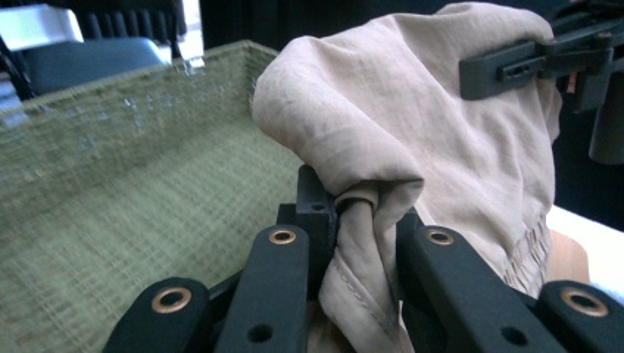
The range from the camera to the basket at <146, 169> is 0.396 m.
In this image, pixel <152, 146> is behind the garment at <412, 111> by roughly 0.234 m.
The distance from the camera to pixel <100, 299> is 0.272 m.
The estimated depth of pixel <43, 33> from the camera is 1.427 m.
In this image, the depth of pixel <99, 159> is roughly 0.347 m.
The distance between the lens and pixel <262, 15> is 1.376 m.
